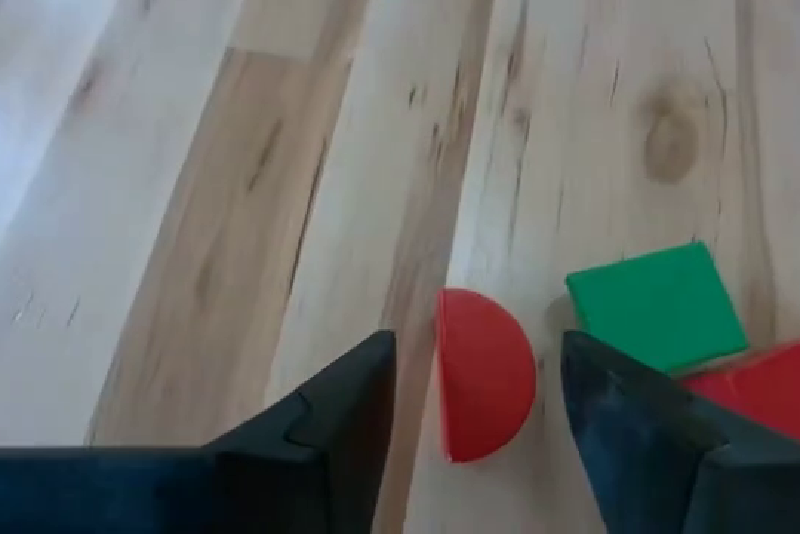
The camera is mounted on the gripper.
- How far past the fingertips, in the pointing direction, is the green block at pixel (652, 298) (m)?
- 0.014 m
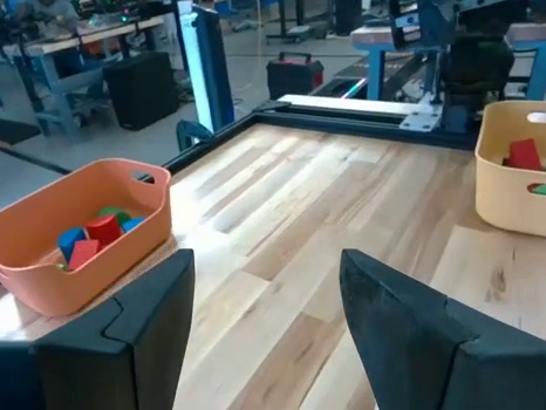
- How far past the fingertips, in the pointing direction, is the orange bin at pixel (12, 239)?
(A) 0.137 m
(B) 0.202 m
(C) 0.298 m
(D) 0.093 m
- (C) 0.298 m
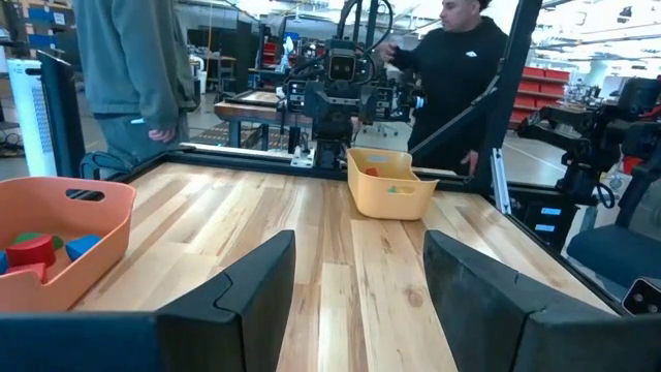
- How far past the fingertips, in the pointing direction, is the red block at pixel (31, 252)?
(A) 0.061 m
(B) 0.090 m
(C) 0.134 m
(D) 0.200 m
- (D) 0.200 m
